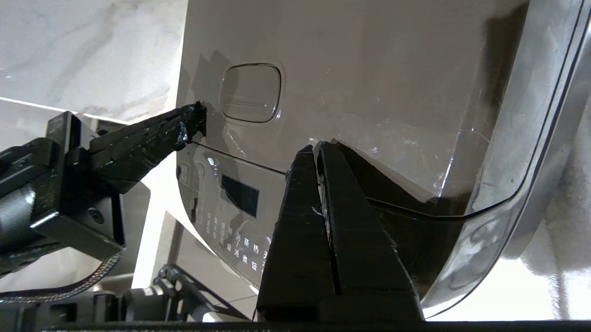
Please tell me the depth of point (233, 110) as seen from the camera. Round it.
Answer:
21 centimetres.
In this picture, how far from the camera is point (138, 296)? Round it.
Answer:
53 centimetres.
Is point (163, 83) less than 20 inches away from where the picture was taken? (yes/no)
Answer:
No.
